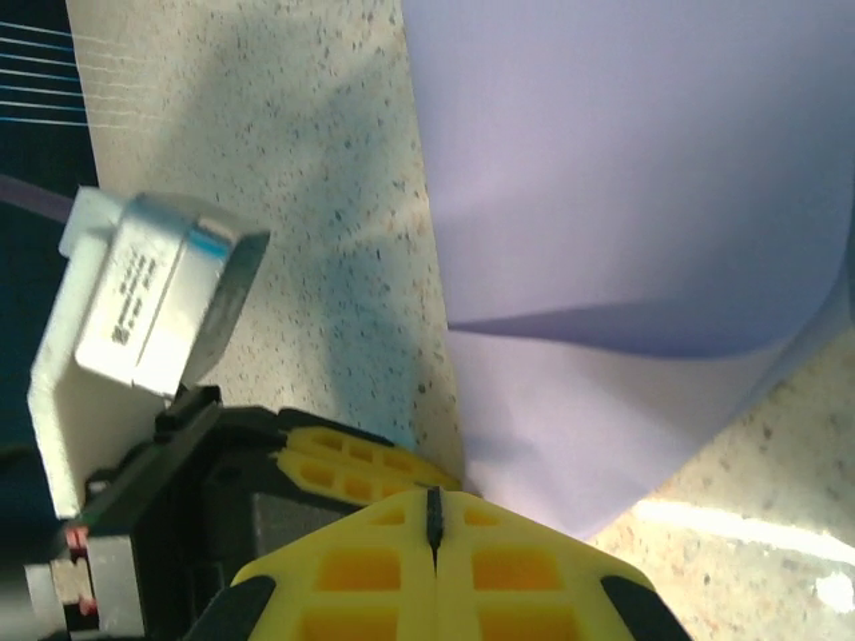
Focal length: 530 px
In the gripper's frame, what is the left/right and up/down move toward the paper located at 639,166? Answer: 0.041 meters right and 0.055 meters up.
How much distance separates the camera from the paper located at 639,166? Answer: About 0.105 meters.
